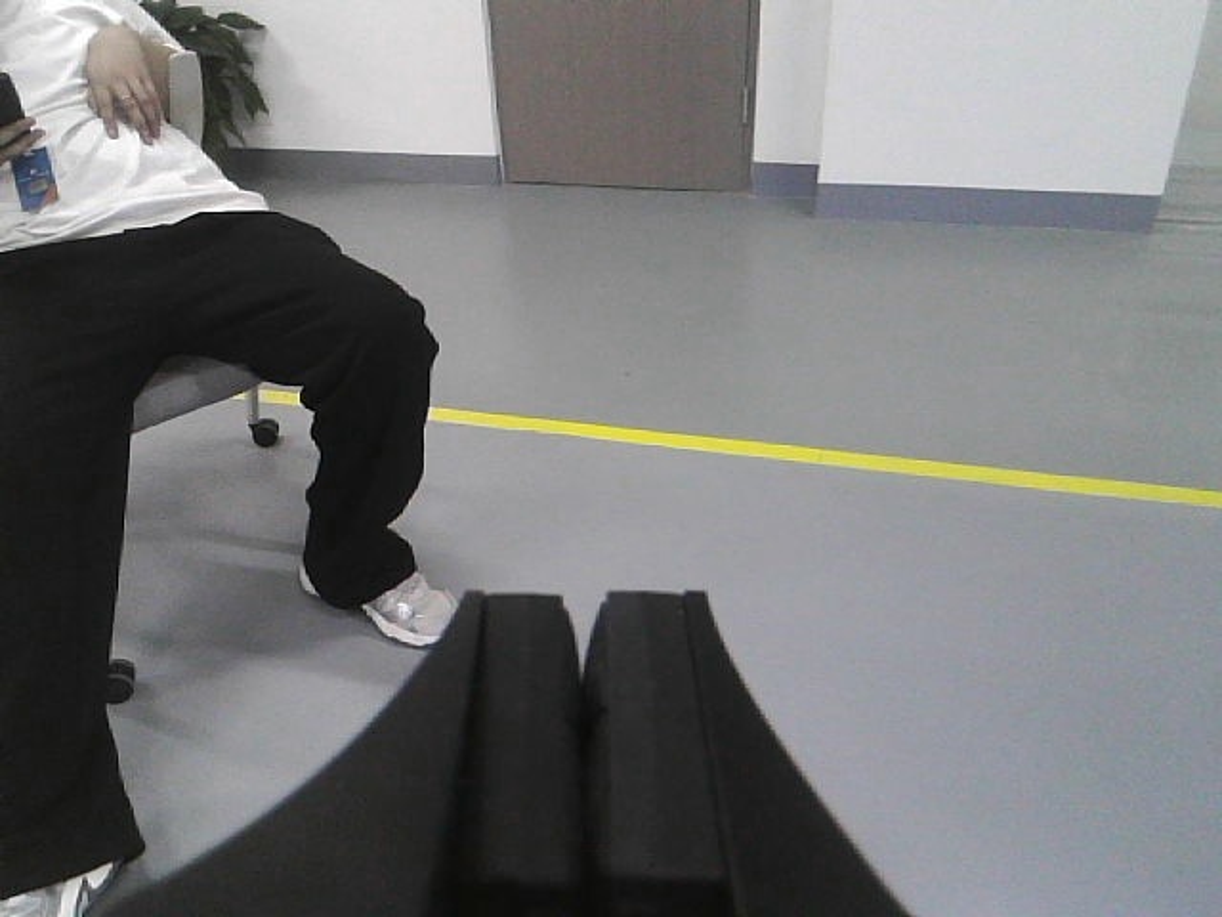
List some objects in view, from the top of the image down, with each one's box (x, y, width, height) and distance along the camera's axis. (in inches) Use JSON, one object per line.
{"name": "brown door", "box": [489, 0, 269, 189], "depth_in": 128.9}
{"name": "gray office chair", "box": [107, 52, 172, 651], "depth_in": 50.0}
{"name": "white sneaker", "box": [298, 564, 160, 84], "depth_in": 54.2}

